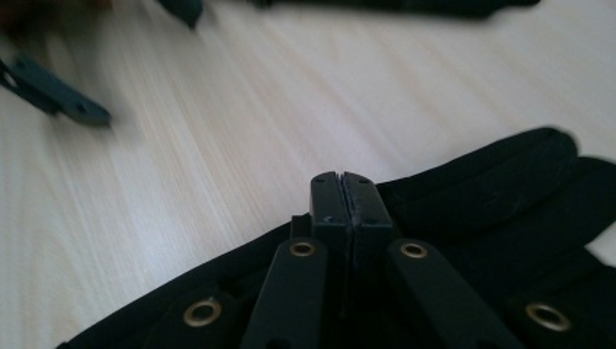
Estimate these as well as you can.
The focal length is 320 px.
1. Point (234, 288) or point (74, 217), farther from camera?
Point (74, 217)
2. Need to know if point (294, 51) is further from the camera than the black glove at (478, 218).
Yes
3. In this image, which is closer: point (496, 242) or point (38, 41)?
Point (496, 242)
